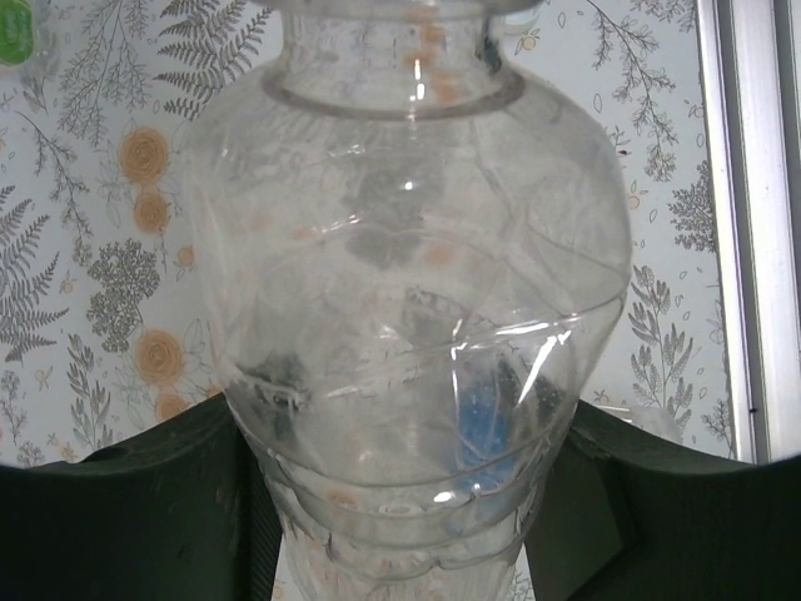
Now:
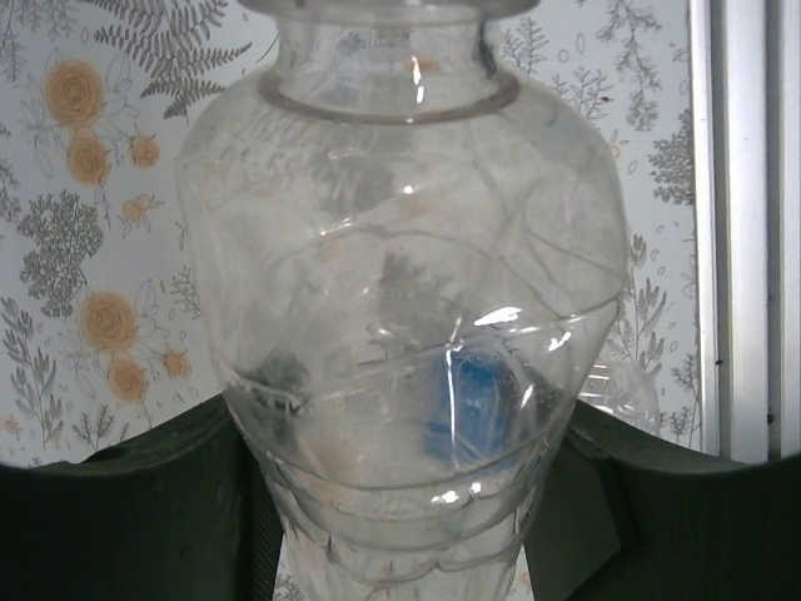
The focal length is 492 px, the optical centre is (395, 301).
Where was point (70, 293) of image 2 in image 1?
[128, 331]
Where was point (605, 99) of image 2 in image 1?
[623, 152]
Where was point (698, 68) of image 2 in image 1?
[714, 122]
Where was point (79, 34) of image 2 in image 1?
[152, 106]
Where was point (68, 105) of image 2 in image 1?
[138, 165]
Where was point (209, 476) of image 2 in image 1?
on the gripper
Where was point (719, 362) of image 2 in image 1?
[753, 410]
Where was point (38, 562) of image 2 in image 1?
on the gripper
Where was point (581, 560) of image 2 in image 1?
on the gripper
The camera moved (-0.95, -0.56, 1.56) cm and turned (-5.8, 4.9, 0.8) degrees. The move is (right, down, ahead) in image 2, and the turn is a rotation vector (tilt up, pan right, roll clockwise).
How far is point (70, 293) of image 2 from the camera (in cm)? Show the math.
Match in image 1: (128, 331)
Lens distortion: small
With the camera's turn undone = (128, 331) rotated by (5.8, -4.9, -0.8) degrees = (71, 286)
Disparity in y = 286 - 293 = -7 px, too small to triangulate
Depth: about 32.8 cm
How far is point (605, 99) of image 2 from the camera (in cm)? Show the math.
Match in image 1: (623, 152)
Lens distortion: small
With the camera's turn undone = (623, 152) rotated by (5.8, -4.9, -0.8) degrees = (578, 99)
Disparity in x = 578 - 605 = -27 px
Pixels from centre = 578 - 395 = 183 px
Depth = (focal length * move right - pixels from centre * move ahead) / disparity = (492 * (-0.95) - 183 * 1.56) / (-27) = (-467.4 - 285.48) / (-27) = -752.88 / (-27) = 27.9 cm
